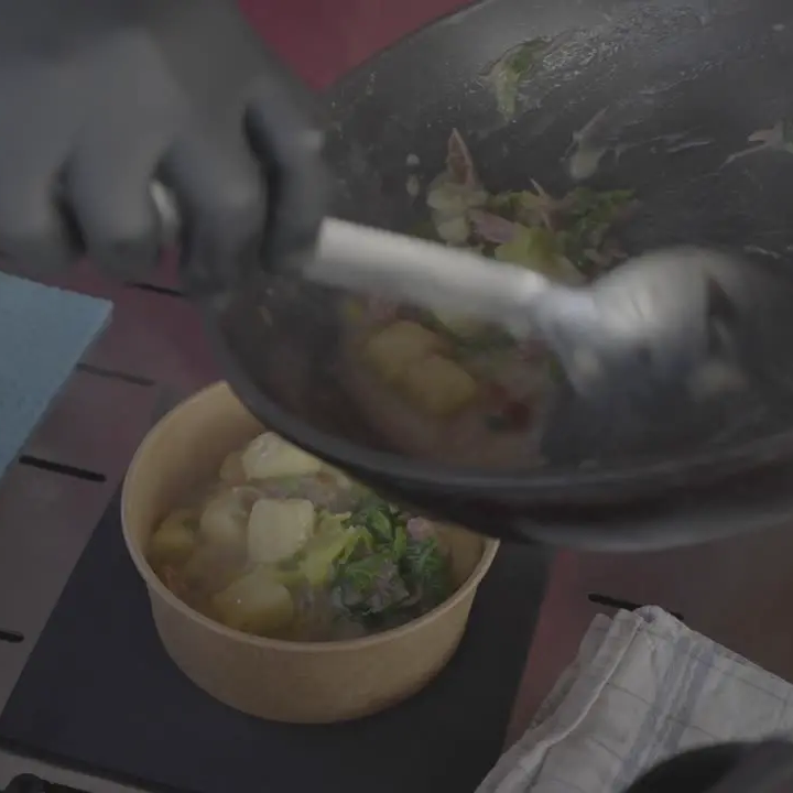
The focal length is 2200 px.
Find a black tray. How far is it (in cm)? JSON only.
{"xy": [224, 748], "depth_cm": 88.4}
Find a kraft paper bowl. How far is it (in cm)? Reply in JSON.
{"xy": [263, 658], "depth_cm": 84.8}
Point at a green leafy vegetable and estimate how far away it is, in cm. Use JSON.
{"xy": [387, 568], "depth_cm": 88.0}
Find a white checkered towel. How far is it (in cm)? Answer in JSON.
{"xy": [667, 712], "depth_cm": 89.4}
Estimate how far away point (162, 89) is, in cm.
67.0
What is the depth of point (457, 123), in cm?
87.2
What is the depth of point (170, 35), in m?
0.68
